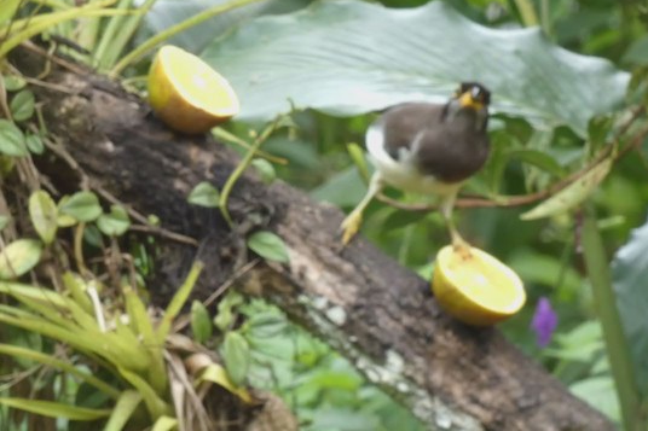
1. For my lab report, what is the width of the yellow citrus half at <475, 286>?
0.07 meters.
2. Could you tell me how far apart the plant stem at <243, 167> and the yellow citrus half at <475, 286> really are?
0.20 meters.
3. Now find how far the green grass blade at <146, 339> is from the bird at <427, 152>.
0.26 meters.
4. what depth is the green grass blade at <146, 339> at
1.57 meters.
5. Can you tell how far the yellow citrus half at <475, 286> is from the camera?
1.64 meters.
